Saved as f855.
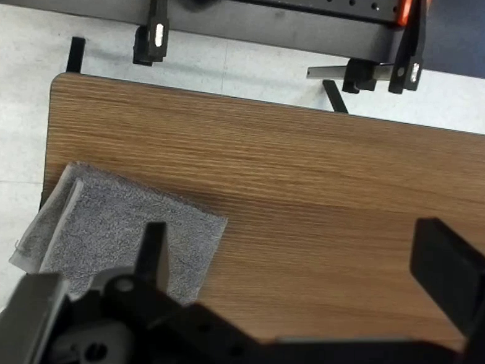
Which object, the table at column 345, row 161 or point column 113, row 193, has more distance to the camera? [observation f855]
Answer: The table at column 345, row 161
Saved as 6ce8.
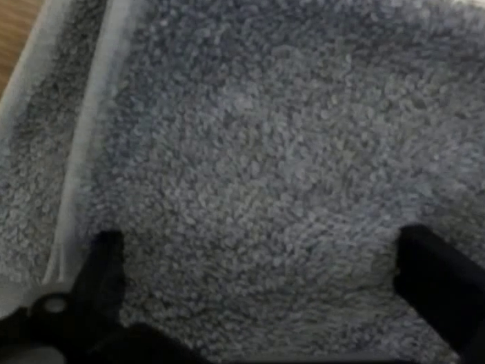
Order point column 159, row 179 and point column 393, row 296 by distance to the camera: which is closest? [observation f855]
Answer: Point column 159, row 179
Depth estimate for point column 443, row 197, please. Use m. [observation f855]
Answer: 0.567 meters
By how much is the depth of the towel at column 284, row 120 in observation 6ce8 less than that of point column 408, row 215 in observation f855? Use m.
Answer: 0.407 meters
